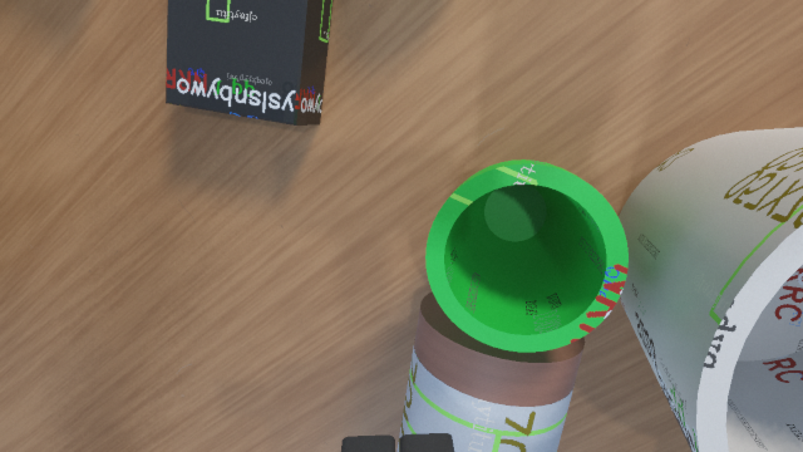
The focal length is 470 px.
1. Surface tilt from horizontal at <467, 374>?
16°.
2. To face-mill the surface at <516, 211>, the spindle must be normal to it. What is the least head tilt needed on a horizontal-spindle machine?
90°.
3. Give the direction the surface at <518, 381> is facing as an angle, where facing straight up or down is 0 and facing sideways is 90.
15°.
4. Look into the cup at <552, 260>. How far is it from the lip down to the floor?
6 centimetres.
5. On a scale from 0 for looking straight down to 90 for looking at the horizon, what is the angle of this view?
18°.
